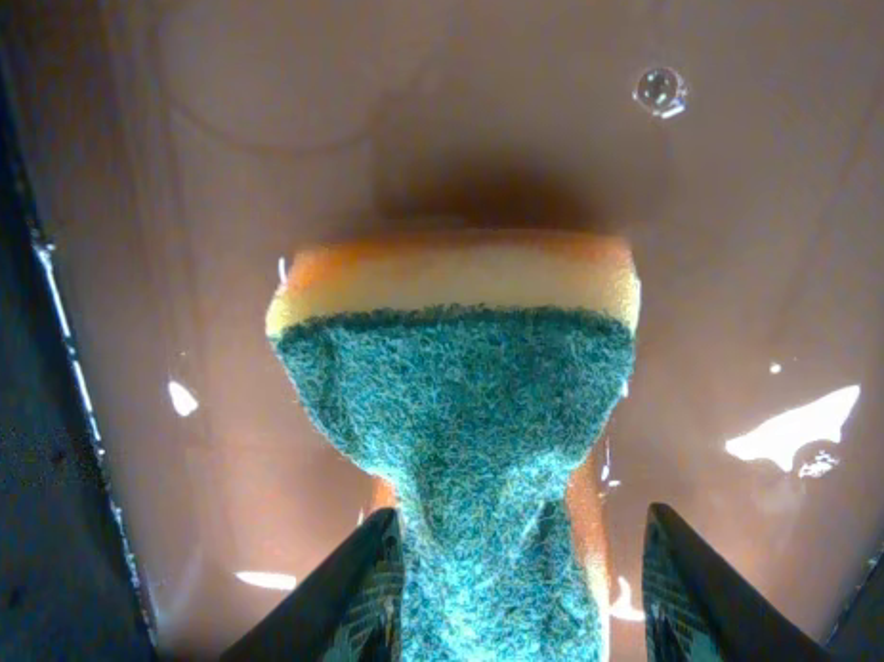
From the wrist cam's point of view, where is the sponge @ x=451, y=336 relative to the gripper's aim, horizontally and vertically?
10 mm left, 31 mm up
From this vantage point, how far off is the sponge @ x=451, y=336?
roughly 88 mm
